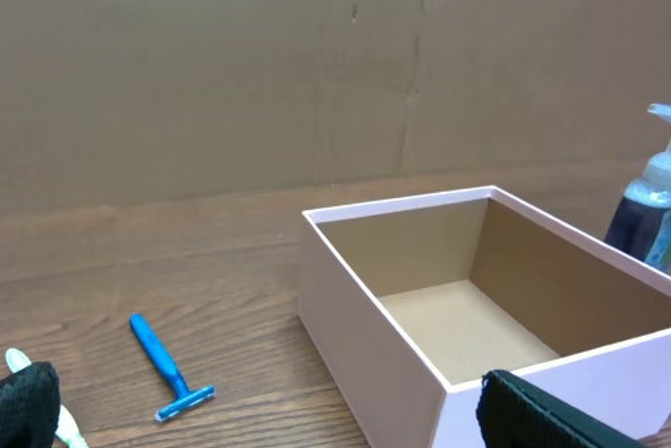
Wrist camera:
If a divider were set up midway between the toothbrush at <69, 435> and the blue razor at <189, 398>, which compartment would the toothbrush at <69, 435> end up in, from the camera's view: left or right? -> left
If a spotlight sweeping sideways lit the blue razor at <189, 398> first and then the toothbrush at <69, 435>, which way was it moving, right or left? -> left
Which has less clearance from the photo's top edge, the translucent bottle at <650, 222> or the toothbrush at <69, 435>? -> the translucent bottle
